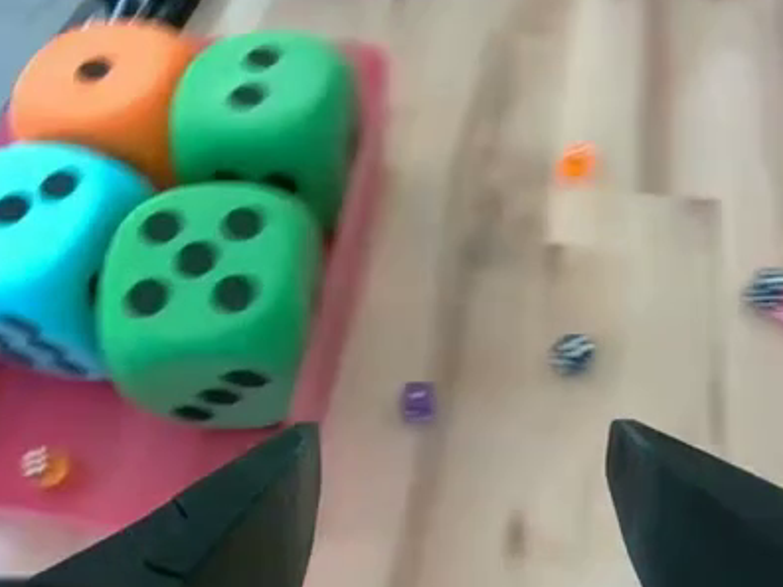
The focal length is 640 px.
Would a robot be mistaken if it reported that the blue die at column 20, row 220 appears left of the green die at column 214, row 253 in the camera image?
No
To back away from the green die at column 214, row 253, should the gripper move toward the right or left side of the image?
Right
